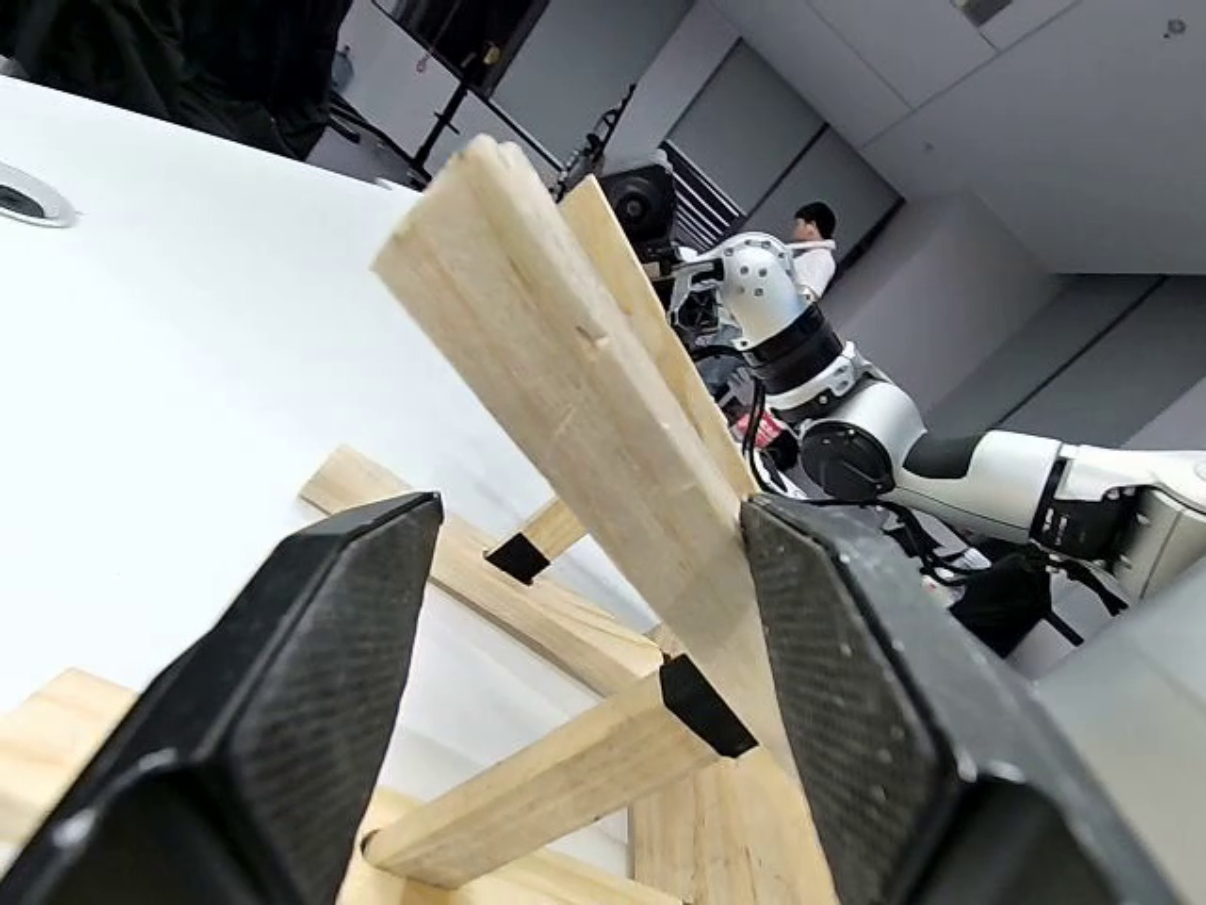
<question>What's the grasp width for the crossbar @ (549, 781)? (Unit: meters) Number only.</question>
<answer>0.025</answer>
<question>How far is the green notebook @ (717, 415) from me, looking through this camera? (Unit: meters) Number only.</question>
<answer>Not in this picture.</answer>
